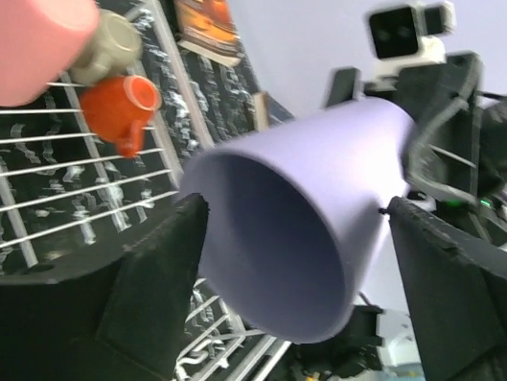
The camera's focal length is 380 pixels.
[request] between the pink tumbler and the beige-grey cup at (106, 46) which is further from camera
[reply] The beige-grey cup
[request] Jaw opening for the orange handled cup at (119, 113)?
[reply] Around 6.0 centimeters
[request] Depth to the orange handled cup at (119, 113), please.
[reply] Around 35.6 centimeters
